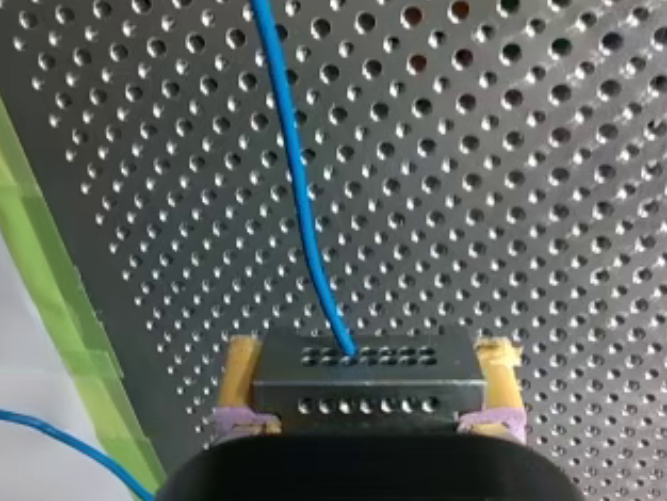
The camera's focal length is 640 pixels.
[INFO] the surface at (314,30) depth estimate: 284 millimetres
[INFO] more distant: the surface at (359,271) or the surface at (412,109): the surface at (359,271)
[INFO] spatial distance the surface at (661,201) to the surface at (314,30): 176 millimetres
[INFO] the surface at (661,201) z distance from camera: 293 millimetres
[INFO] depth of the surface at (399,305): 361 millimetres
